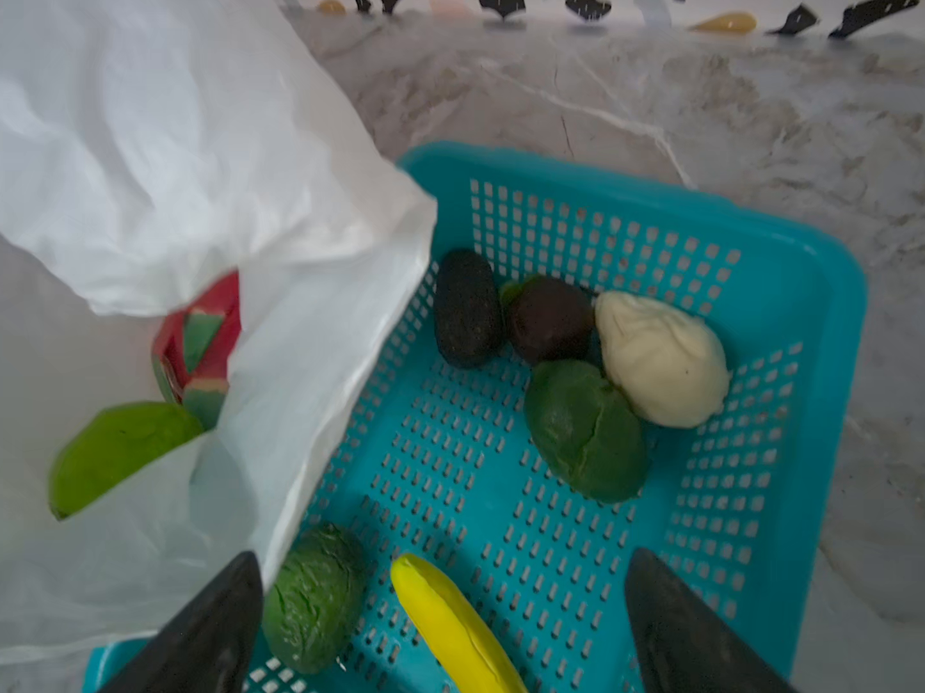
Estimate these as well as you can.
[request] Looking at this frame, should the TCP go left to align with the maroon ball?
[reply] no
[request] Which way, and how far, should the hand shift sideways to be centered on the banana?
[reply] Around 0.9 cm right.
[request] tcp to the banana along the approach axis, how far
[reply] I'd say 7.9 cm.
[request] In the wrist cam view, is the banana up or down from where the gripper points, and by how much?
[reply] 15.9 cm down in the wrist view.
